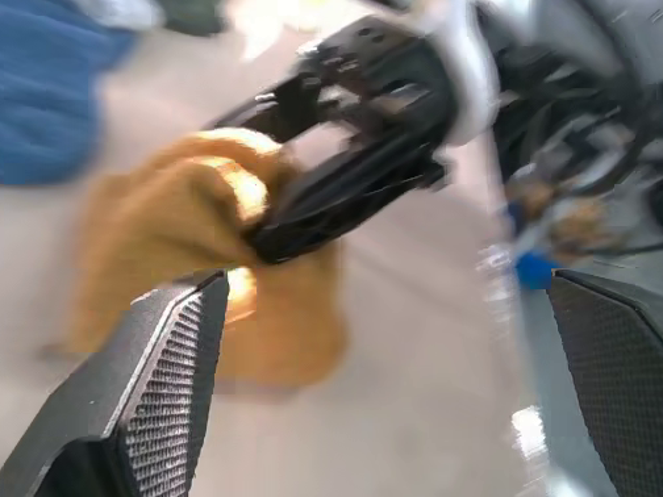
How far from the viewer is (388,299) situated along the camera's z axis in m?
0.231

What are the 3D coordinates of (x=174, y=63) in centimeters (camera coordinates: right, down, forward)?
(-8.4, -9.9, 28.2)

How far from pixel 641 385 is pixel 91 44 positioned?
0.254 metres

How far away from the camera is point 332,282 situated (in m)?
0.208

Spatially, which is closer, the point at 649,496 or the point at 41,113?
the point at 649,496

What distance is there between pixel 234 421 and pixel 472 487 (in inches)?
3.54

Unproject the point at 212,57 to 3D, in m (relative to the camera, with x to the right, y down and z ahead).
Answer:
(-0.069, -0.112, 0.307)

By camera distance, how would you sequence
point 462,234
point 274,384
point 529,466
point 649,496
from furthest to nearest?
point 462,234, point 529,466, point 274,384, point 649,496

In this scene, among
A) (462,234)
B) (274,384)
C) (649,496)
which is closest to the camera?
(649,496)

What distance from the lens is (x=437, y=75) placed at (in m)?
0.191

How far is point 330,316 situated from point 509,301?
0.122m

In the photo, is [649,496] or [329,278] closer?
[649,496]

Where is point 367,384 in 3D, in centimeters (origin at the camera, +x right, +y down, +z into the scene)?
(1.4, 5.1, 19.3)

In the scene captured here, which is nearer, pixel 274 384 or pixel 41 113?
pixel 274 384

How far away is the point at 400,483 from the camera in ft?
0.566

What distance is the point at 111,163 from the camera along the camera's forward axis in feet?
0.694

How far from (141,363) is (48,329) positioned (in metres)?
0.104

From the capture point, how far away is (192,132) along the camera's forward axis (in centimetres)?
25.0

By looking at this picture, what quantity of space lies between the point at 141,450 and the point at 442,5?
0.172 m

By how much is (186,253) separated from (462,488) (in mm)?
126

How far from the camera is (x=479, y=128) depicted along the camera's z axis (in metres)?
0.195

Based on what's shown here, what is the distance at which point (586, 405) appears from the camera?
3.46 inches

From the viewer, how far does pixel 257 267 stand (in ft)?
0.621
